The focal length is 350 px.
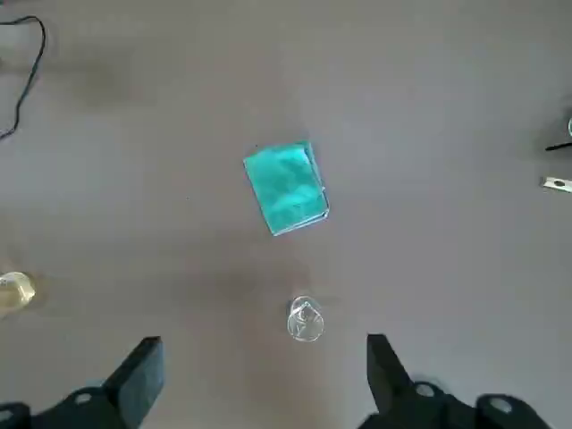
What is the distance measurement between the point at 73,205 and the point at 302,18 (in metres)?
0.53

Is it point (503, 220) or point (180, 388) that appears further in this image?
point (180, 388)

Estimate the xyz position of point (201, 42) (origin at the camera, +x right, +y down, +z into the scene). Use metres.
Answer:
(-0.149, -0.301, 0.597)

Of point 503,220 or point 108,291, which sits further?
point 108,291

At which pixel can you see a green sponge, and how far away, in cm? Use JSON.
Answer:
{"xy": [286, 189], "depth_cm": 60.3}

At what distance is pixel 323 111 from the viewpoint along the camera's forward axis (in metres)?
0.60

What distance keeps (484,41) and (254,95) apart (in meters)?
0.40

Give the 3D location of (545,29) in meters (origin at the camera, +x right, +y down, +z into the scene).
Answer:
(0.429, -0.309, 0.572)

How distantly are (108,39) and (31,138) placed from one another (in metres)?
0.23

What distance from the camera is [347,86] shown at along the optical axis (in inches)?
23.40

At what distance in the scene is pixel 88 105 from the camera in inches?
24.26

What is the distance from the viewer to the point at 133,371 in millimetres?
116

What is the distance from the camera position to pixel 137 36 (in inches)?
23.62

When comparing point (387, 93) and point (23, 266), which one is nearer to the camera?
point (387, 93)

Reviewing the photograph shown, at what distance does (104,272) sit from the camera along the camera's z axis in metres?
0.65

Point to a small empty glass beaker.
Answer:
(306,320)

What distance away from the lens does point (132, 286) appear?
2.124 ft

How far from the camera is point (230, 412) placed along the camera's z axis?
26.14 inches

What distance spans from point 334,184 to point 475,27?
351 millimetres
